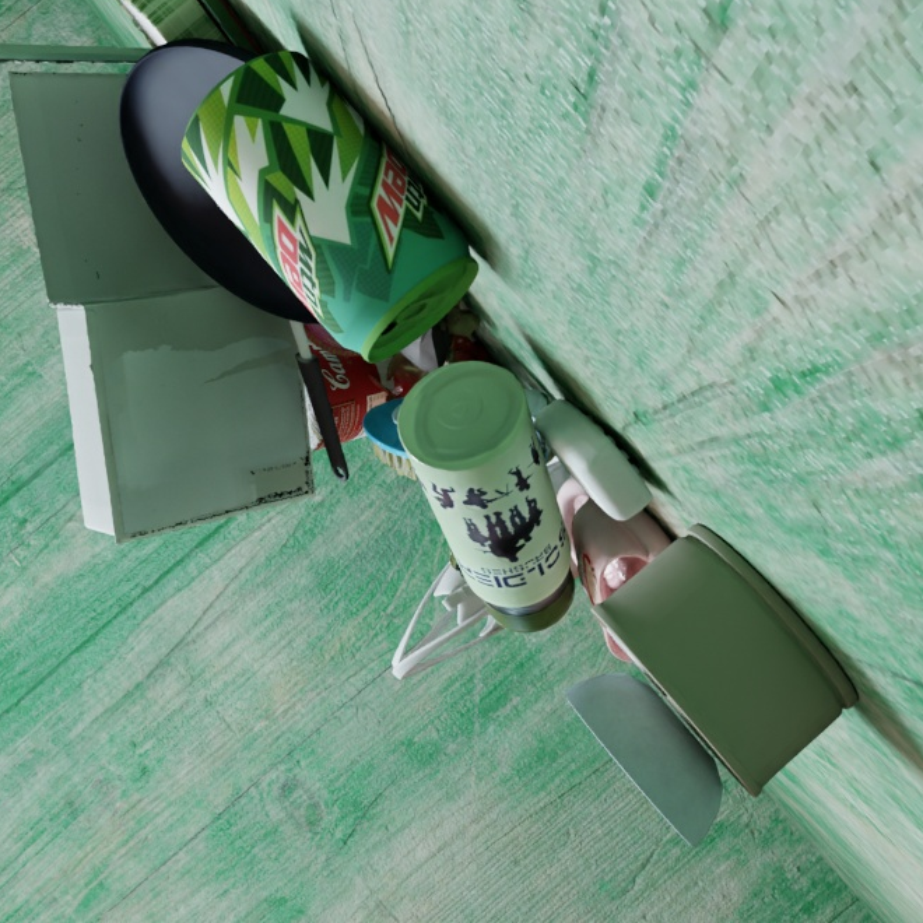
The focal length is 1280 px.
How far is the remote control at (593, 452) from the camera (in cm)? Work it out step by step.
Edges: (549, 403), (638, 513)
Physical size parallel to the image plane ~ 8.2 cm
Size in pixels = sqrt((638 - 549)**2 + (513 - 403)**2) = 141 px
Distance = focal length * physical size / size in pixels = 1280 * 8.2 / 141 = 74.4 cm
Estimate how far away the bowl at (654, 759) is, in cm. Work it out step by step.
Edges: (582, 681), (710, 830)
Physical size parallel to the image plane ~ 10.7 cm
Size in pixels = sqrt((710 - 582)**2 + (830 - 681)**2) = 196 px
Distance = focal length * physical size / size in pixels = 1280 * 10.7 / 196 = 69.9 cm
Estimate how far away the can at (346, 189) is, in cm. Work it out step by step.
Edges: (221, 79), (433, 326)
Physical size parallel to the image plane ~ 16.2 cm
Size in pixels = sqrt((433 - 221)**2 + (326 - 79)**2) = 326 px
Distance = focal length * physical size / size in pixels = 1280 * 16.2 / 326 = 63.6 cm
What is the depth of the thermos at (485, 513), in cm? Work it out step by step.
Edges: (441, 367), (550, 626)
Physical size parallel to the image plane ~ 17.8 cm
Size in pixels = sqrt((550 - 441)**2 + (626 - 367)**2) = 281 px
Distance = focal length * physical size / size in pixels = 1280 * 17.8 / 281 = 81.1 cm
